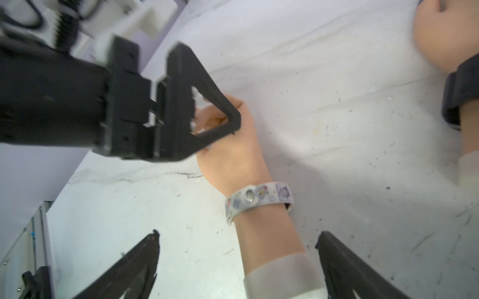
Compared with the fingertips, the metal snap seen at [249, 195] sits off to the side by 10 mm right.
Along the tool axis, the metal snap seen at [249, 195] sits beyond the tool tip by 45 mm.
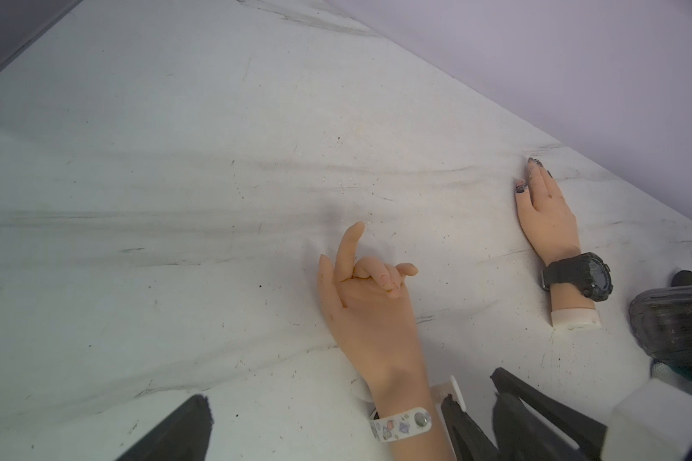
Compared with the fingertips, the black watch seen at [579, 276] sits off to the side by 266 mm right.
Along the tool axis, the white patterned watch seen at [401, 423] sits beyond the tool tip by 76 mm.
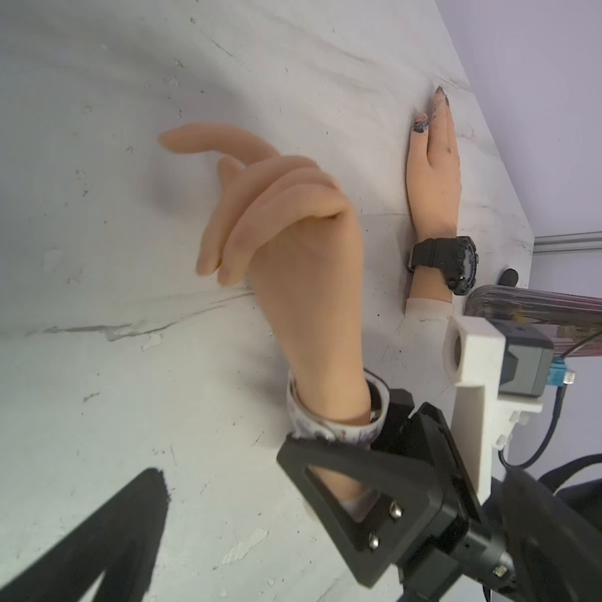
Compared with the fingertips, the chunky black rubber watch sits off to the side by 104 mm right.
Along the tool axis, the chunky black rubber watch sits beyond the tool tip by 242 mm.
